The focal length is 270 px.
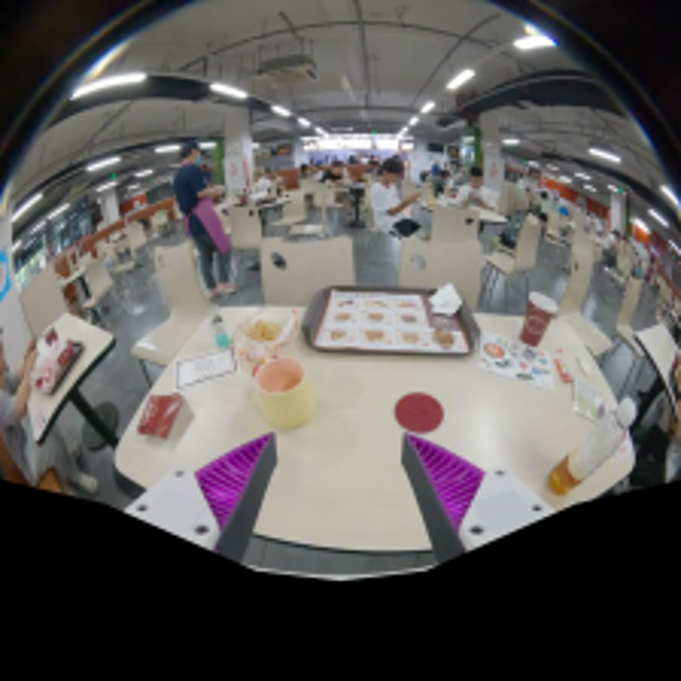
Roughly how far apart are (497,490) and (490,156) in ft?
25.339

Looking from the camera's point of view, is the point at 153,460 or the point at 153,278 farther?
the point at 153,278

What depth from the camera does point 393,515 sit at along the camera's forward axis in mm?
308

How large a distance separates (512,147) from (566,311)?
741.5 cm

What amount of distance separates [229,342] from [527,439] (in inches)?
27.15

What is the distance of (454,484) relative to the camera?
0.306 ft

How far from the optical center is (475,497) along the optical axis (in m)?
0.079

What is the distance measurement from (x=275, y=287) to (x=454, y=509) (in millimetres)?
985

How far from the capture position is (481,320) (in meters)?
0.672

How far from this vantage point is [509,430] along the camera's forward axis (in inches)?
15.59

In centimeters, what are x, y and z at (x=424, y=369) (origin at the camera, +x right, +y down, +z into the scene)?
(17.5, 6.3, 54.0)

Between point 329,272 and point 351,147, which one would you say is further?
point 351,147

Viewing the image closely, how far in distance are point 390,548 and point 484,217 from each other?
2.444 meters

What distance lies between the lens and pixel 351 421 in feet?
1.468

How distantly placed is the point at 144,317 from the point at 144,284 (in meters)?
1.287

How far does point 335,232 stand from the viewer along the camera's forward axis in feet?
13.323

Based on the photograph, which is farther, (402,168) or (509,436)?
(402,168)

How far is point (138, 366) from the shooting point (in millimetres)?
1731

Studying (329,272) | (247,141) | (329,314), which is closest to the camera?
(329,314)

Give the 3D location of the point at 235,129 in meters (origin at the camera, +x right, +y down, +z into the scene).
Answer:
(-2.592, -5.173, 4.528)

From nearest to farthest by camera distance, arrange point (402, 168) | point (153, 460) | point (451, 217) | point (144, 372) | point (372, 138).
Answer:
point (153, 460)
point (144, 372)
point (451, 217)
point (402, 168)
point (372, 138)

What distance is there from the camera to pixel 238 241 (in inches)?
87.13

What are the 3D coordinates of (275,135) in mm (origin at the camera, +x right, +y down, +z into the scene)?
(-1945, -6032, 5906)
